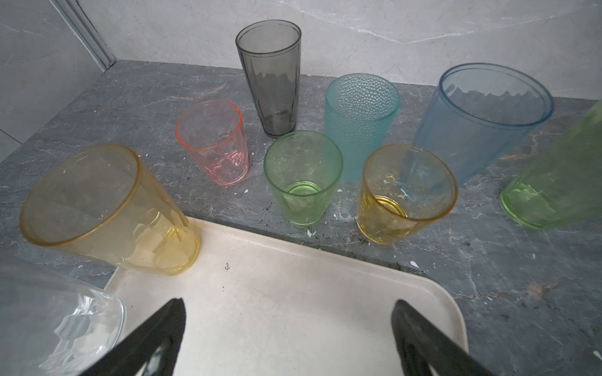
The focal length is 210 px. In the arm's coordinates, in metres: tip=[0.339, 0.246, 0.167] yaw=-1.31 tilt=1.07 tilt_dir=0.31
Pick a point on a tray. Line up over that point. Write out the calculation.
Tray: pixel (293, 309)
Going straight down, the gripper lands at: (301, 329)
Offset right in the picture ≈ -0.009 m
Offset up in the picture ≈ 0.018 m
Picture right, in the arm's axes = (cos(yaw), sin(yaw)) = (cos(-1.31), sin(-1.31)) = (0.258, -0.966)
Picture up, in the arm's axes = (-sin(yaw), cos(yaw)) = (0.966, 0.258)
Move = offset right · picture right + offset up · picture up = -0.009 · (0.258, -0.966) + 0.018 · (0.966, 0.258) = (0.015, 0.013) m
Goal = tip + move = (0.339, 0.246) + (0.015, 0.013) = (0.354, 0.259) m
Length of the move = √(0.015² + 0.013²) = 0.01985 m
Lined up to begin with (within 0.02 m)? 0.01985 < 0.02, so yes
